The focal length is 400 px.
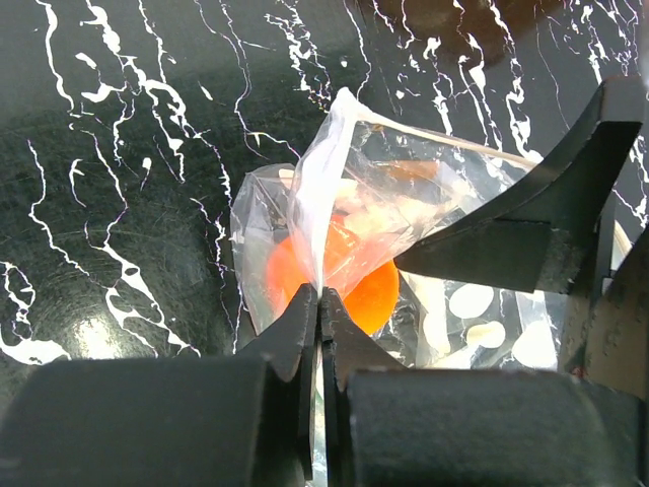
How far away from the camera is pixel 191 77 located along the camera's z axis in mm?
250

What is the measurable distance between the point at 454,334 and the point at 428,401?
0.945 ft

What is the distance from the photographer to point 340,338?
98mm

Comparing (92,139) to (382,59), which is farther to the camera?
(382,59)

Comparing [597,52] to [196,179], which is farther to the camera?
[597,52]

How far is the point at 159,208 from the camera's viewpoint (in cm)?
24.0

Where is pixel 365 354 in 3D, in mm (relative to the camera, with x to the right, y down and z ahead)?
(9, 24, 87)

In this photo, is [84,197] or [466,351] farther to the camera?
[466,351]

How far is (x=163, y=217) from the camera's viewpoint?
0.789ft

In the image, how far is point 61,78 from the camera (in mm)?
226

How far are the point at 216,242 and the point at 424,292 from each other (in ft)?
0.504

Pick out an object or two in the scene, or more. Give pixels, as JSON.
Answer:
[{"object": "orange round fruit", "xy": [351, 284]}]

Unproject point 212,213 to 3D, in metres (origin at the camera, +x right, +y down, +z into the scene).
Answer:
(-0.072, -0.021, 0.250)

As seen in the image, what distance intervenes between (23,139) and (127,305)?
109 mm

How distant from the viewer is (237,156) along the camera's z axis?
0.258 metres

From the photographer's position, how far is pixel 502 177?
33.0 cm

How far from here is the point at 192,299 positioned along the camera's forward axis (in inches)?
9.58

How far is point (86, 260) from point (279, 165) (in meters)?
0.129
